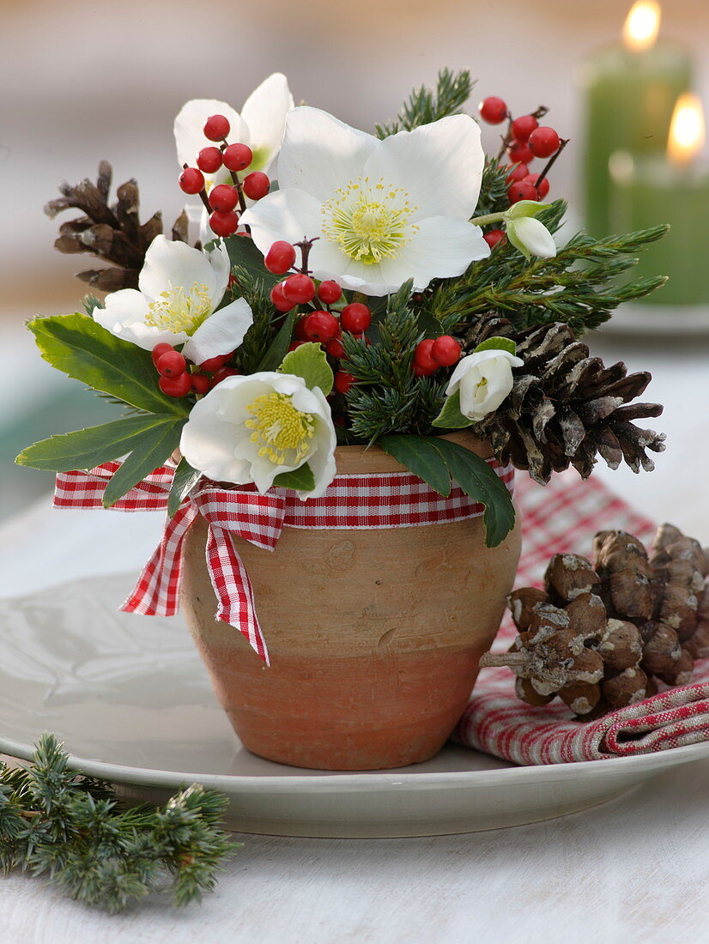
1. camera to the terracotta pot seen at (355, 634) distance pls
Measure in cm. Just the number.
58.6
2. The pine cone seen at (566, 405) is less than 40 centimeters from camera, true?
no
3. Depth estimate for the bouquet of flowers seen at (348, 305), please. Measure in cm. Just the number.
56.1
4. From the camera, how far is the white hellebore flower seen at (376, 200)? Measure in cm. Just the number.
57.1
5. Report the depth value at the fir sprig seen at (548, 281). Measure in cm. Just the number.
57.7
6. Estimate the camera's range to the red and white gingham ribbon seen at (257, 527). Measure in cm. Just the number.
57.1
